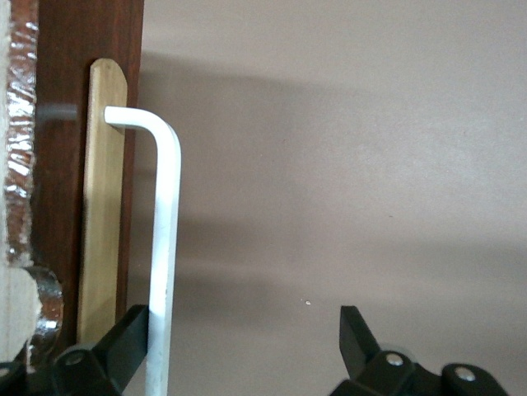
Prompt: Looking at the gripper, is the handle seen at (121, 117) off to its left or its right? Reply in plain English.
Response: Confirmed: left.

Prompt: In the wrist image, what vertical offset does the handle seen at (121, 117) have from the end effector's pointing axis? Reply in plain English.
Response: It's 10.0cm up.

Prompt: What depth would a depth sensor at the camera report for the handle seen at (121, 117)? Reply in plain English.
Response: Depth: 13.6cm.

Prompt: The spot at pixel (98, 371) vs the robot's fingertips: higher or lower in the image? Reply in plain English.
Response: In the image, the spot at pixel (98, 371) appears lower than the robot's fingertips.

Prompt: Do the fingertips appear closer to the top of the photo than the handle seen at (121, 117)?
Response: No.

